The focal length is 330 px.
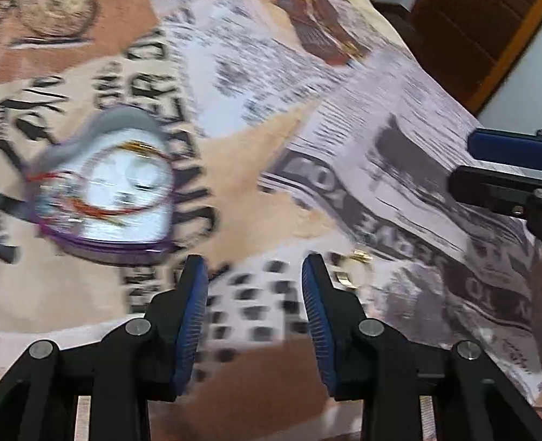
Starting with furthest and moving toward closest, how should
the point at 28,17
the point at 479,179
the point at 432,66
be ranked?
the point at 432,66 > the point at 28,17 > the point at 479,179

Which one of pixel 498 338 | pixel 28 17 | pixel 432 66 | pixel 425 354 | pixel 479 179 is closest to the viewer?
pixel 425 354

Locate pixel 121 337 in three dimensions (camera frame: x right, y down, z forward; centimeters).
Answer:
(-3.7, 3.1, 7.4)

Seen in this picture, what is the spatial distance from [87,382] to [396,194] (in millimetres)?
212

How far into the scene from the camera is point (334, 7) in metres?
0.478

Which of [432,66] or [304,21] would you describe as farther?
[432,66]

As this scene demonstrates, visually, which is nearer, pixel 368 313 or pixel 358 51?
pixel 368 313

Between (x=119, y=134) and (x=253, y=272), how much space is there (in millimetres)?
127

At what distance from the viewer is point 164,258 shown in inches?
7.80

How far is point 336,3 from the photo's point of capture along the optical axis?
48.5 centimetres

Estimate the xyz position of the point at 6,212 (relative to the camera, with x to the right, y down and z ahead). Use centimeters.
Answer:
(-17.9, 0.1, 17.3)

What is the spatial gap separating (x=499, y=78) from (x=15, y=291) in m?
1.408

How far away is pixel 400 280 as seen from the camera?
0.591 ft

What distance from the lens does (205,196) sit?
21.9 centimetres

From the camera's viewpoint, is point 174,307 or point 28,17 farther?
point 28,17

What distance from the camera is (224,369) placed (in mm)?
143

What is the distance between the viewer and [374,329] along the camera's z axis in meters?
0.081

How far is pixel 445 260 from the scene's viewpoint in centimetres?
19.1

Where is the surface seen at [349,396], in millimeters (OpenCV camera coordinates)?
(19, 44, 72)

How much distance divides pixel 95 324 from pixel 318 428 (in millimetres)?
130

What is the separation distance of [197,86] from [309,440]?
0.852 ft

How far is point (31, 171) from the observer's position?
0.164 metres

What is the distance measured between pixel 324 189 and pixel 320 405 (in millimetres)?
122
